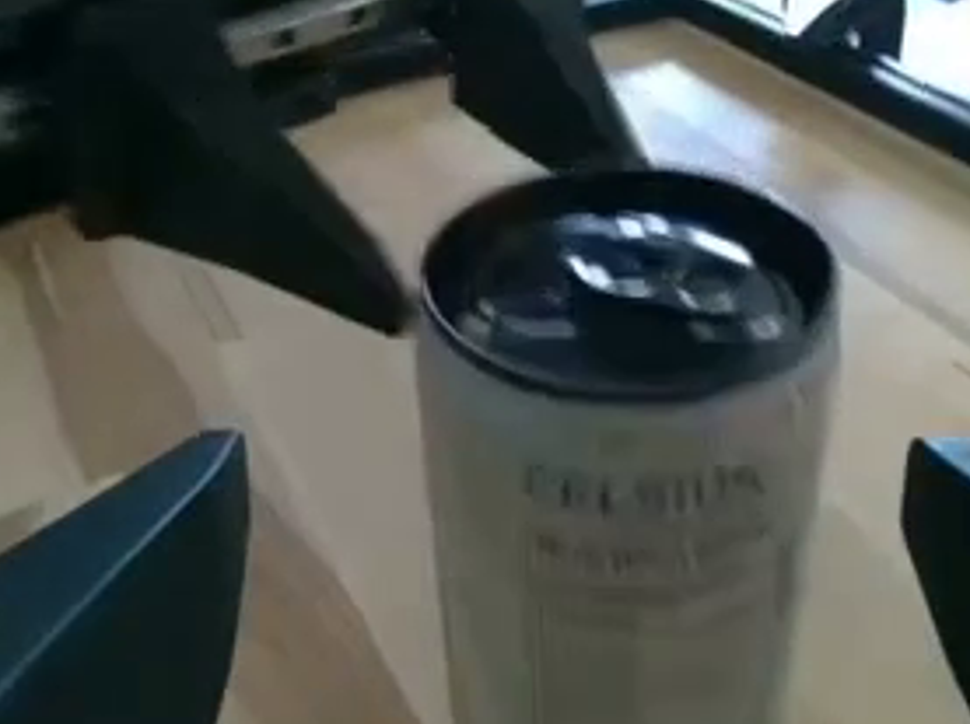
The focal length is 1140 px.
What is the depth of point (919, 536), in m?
0.103
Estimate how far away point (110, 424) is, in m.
0.370
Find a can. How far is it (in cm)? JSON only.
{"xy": [628, 337], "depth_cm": 14.0}
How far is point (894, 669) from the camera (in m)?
0.280
